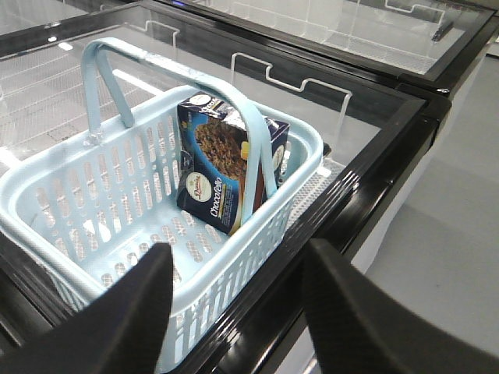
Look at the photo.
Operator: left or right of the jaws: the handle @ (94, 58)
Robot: left
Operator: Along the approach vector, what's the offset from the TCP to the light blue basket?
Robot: 27.0 centimetres
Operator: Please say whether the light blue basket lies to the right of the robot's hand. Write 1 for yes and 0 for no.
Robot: 0
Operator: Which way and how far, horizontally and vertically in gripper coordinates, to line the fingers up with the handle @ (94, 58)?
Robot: 12.7 centimetres left, 3.8 centimetres up
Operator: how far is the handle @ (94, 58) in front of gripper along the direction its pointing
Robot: 26.1 centimetres
